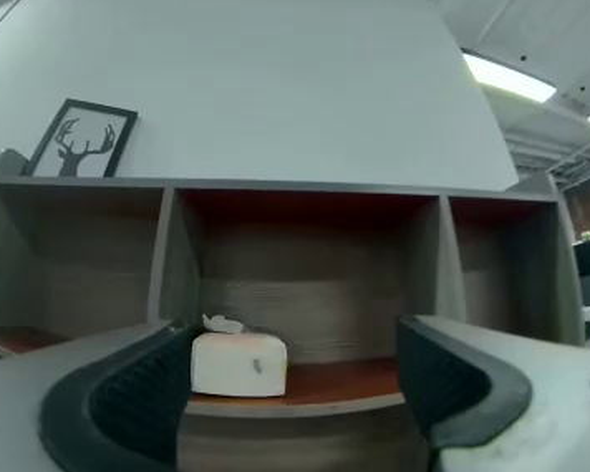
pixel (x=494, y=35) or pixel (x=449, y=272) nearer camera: Pixel (x=449, y=272)
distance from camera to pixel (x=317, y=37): 51.2 cm
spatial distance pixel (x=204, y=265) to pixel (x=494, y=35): 246.2 cm
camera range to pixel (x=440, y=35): 58.2 cm
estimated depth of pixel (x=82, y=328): 30.4 cm
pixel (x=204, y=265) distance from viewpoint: 35.9 cm
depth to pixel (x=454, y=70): 54.1 cm
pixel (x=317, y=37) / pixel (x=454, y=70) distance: 40.9 cm
